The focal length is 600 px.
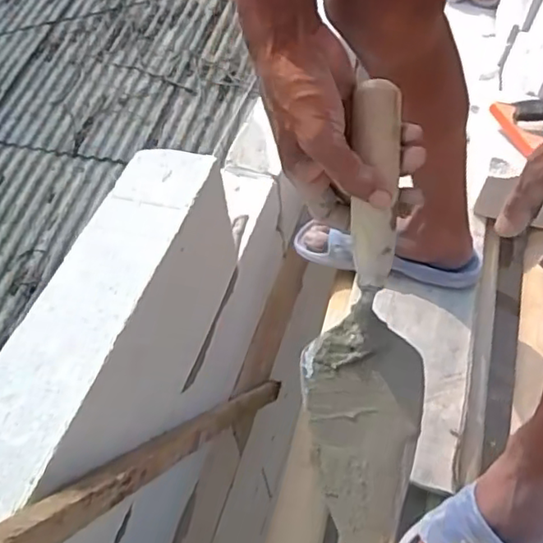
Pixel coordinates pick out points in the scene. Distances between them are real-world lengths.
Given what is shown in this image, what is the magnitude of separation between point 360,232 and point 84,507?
0.301 meters

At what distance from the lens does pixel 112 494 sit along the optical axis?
0.526m

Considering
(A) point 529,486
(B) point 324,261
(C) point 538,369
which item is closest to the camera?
(A) point 529,486

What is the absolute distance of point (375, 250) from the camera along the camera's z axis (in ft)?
1.313

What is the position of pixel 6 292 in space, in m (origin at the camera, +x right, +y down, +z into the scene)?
(-1.056, 0.082, 2.442)

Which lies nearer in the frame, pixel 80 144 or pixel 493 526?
pixel 493 526

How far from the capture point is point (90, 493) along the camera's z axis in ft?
1.607

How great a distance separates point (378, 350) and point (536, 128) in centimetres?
61.3

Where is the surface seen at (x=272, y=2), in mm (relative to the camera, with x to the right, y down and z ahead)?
(0, -163, 355)

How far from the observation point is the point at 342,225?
0.429m

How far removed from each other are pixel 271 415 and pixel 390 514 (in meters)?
0.890

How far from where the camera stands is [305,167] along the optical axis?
38.9 cm

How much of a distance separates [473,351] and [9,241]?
2.212 m

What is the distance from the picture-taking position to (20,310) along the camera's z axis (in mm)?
2429

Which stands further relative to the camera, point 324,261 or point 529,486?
point 324,261

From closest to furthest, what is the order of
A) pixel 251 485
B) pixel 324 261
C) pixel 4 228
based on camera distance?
pixel 324 261 < pixel 251 485 < pixel 4 228

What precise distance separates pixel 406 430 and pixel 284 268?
27.59 inches

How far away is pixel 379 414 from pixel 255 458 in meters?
0.884

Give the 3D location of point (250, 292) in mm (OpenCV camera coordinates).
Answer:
(-31, 31, 912)

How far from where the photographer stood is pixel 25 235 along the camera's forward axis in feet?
8.350

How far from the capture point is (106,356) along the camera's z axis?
0.528m

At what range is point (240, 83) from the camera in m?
2.754

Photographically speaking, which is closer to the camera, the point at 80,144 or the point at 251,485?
the point at 251,485
